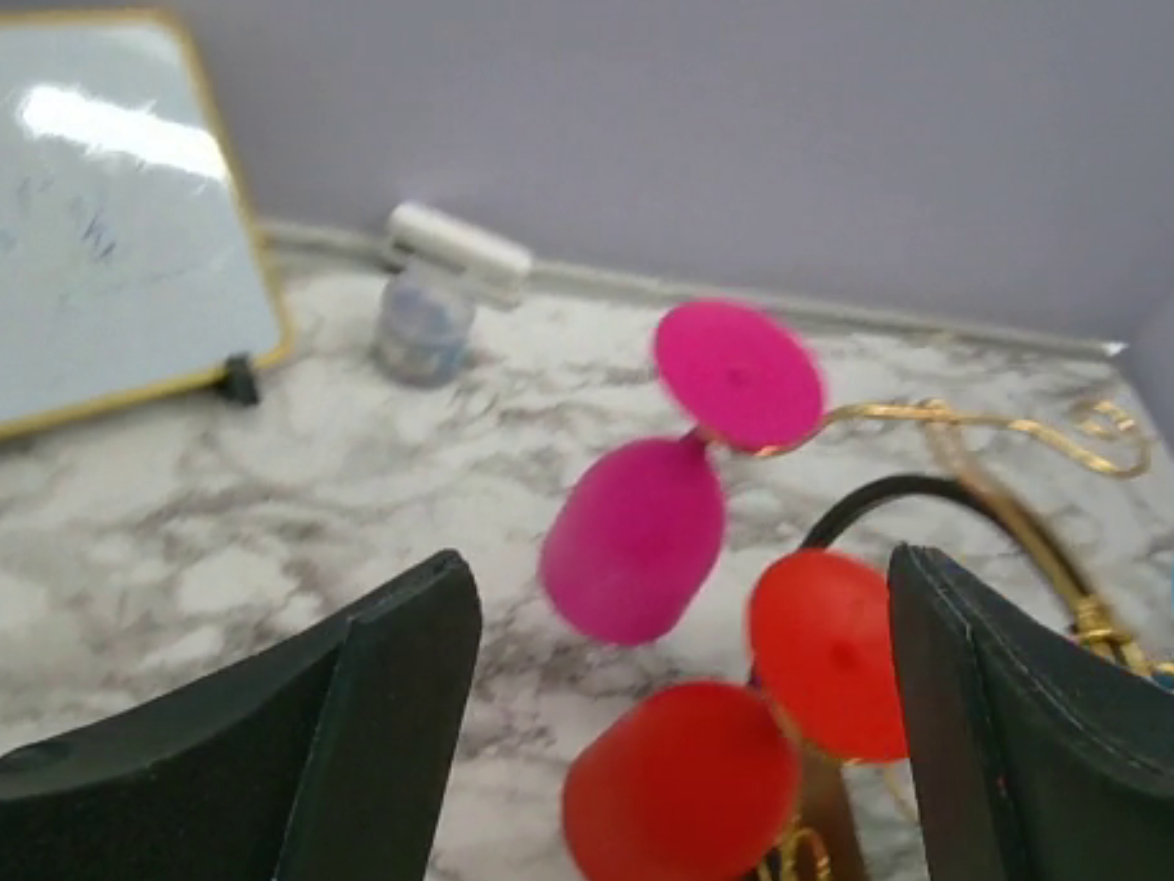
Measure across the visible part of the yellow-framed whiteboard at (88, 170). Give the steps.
Real span ~ 22.3 cm
Edge pixels: (84, 11), (96, 412)
Span in pixels = sqrt((96 - 84)**2 + (412 - 11)**2) = 401 px
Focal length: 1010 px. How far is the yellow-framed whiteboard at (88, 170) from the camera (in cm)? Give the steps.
Distance from the camera = focal length * real span / span in pixels = 1010 * 22.3 / 401 = 56.2 cm
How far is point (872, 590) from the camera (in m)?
0.343
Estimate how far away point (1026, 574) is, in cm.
80.1
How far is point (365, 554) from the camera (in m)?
0.576
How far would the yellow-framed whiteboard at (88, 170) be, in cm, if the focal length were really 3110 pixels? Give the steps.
Distance from the camera = focal length * real span / span in pixels = 3110 * 22.3 / 401 = 173.0 cm
